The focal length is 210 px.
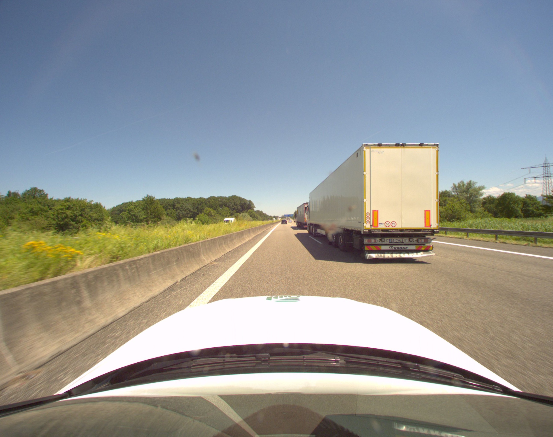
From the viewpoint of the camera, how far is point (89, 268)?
11.5ft

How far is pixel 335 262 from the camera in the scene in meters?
7.27

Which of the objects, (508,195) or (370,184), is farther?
(508,195)

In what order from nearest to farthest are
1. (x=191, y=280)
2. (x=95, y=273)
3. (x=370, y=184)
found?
(x=95, y=273) → (x=191, y=280) → (x=370, y=184)

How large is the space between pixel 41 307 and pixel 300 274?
4.73 meters

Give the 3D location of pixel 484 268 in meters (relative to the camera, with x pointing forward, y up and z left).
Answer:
(6.10, -1.48, -6.02)

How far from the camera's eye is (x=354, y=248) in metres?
8.46

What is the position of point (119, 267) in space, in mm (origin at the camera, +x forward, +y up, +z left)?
(3595, -856, 2794)

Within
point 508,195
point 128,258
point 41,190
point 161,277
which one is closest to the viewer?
point 128,258

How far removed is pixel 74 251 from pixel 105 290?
0.74m

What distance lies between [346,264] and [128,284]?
5.91 meters

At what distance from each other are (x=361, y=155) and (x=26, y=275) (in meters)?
7.99

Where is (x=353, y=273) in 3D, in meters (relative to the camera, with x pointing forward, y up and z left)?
(5.73, -1.54, -2.03)

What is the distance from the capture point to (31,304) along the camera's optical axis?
2.31m

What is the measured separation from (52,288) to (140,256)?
1611mm

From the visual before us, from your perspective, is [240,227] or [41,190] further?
[41,190]

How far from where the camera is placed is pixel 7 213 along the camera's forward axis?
3562 cm

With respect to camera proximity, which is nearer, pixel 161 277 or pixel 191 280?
pixel 161 277

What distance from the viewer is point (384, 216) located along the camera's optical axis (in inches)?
230

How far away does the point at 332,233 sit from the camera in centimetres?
1161

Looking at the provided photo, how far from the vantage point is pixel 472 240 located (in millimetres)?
13562

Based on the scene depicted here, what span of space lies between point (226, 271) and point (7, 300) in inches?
168

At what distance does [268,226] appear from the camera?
38.5 m
